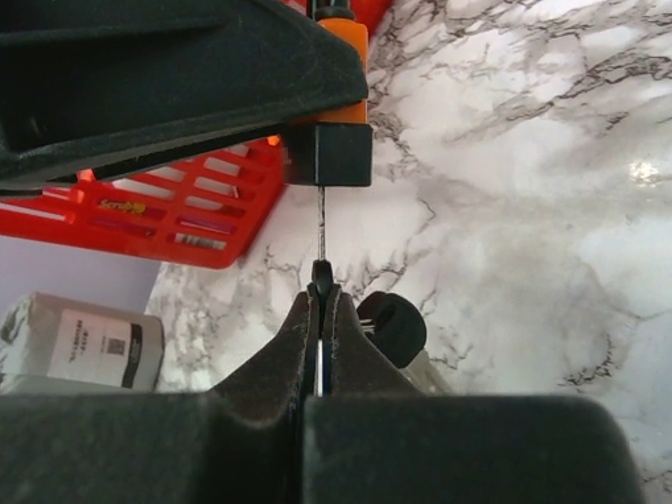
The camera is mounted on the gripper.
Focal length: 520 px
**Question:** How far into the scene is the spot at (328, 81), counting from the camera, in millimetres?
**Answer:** The camera is 121 millimetres from the spot at (328, 81).

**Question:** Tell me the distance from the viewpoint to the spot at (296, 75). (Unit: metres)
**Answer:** Around 0.119 metres.

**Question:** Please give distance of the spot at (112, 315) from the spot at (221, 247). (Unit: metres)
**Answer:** Close to 0.163 metres.

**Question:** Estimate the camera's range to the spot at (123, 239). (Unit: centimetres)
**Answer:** It's roughly 33.1 centimetres from the lens.

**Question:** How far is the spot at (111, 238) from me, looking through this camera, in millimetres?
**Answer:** Maybe 327 millimetres.

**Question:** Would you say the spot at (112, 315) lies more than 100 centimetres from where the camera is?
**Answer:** No

